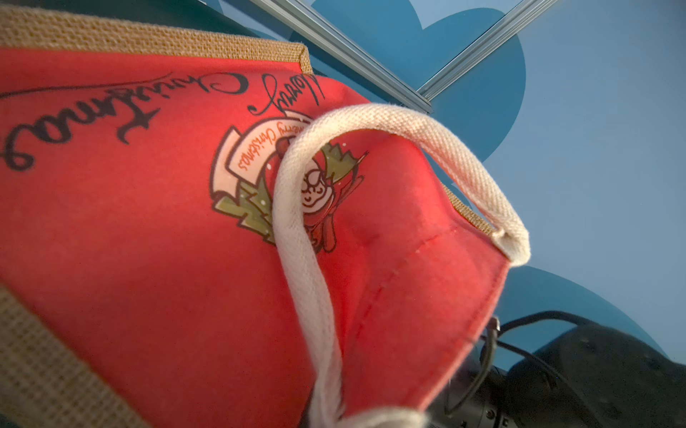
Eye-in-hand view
How far is the fingertip position from the bag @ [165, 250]? Report lengths in millimetres. Roughly is fine. Reply in plain English. The gap from the gripper tips to the bag is around 74 mm.
